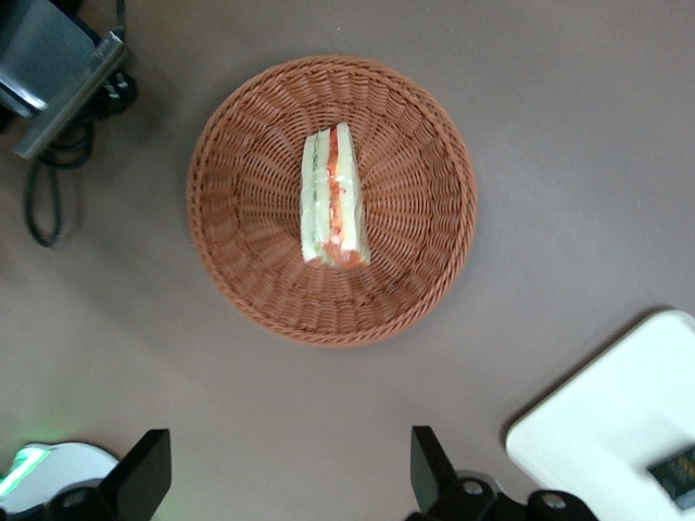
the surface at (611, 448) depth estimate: 53 cm
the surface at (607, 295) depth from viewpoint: 48 cm
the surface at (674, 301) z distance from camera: 48 cm
